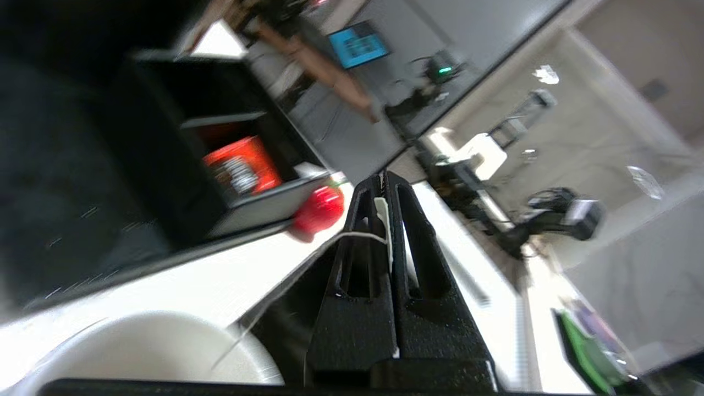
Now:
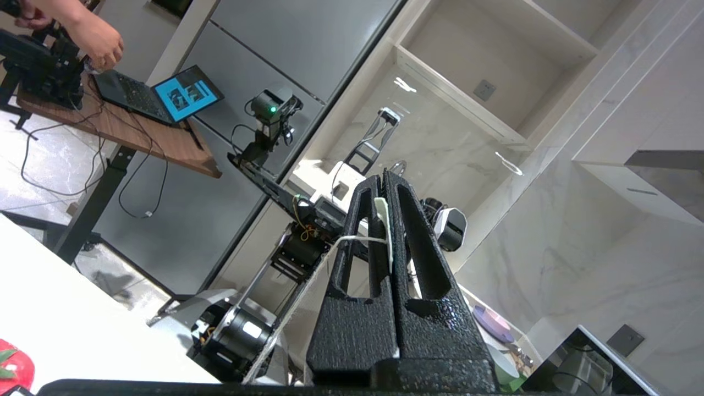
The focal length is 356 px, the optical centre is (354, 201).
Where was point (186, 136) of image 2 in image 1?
[351, 82]
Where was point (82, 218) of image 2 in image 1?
hidden
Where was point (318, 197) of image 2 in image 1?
[457, 161]
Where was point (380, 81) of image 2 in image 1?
[533, 64]
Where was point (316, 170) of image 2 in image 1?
[444, 139]
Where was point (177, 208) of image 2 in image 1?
[321, 145]
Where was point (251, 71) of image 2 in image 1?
[414, 33]
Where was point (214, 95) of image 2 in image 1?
[384, 49]
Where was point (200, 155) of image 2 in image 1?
[362, 101]
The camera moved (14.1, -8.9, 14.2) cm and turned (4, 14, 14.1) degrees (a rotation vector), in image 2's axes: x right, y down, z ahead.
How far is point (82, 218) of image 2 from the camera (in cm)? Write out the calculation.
Same point in image 1: hidden, so can't triangulate
Depth by eye: about 126.1 cm
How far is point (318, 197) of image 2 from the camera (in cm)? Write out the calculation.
Same point in image 1: (457, 161)
Lens distortion: small
Corrected for the turn = (457, 161) rotated by (-4, -14, -14.1) degrees = (359, 174)
Parallax in x = 359 - 318 = 41 px
Pixels from centre = 359 - 354 = 5 px
Depth = (focal length * move right - pixels from centre * move ahead) / parallax = (356 * 14.1 - 5 * 14.2) / 41 = (5019.6 - 71) / 41 = 4948.6 / 41 = 120.7 cm
